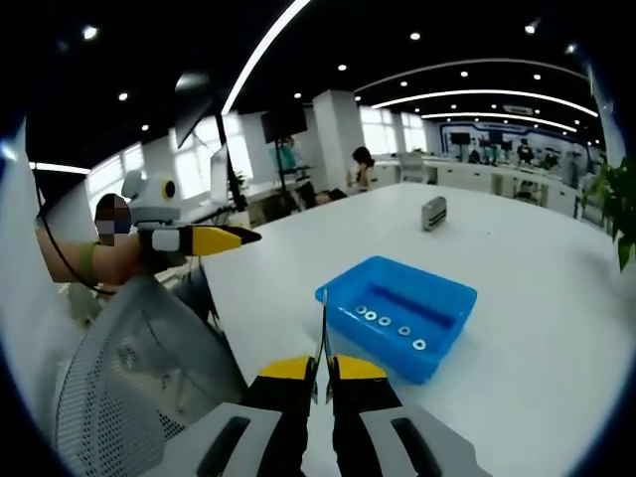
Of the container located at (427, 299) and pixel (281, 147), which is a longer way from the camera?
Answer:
My answer is pixel (281, 147).
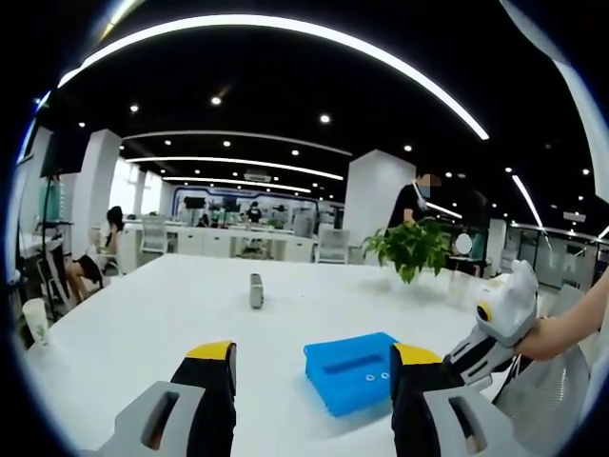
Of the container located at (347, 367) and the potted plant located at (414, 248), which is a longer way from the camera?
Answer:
My answer is the potted plant.
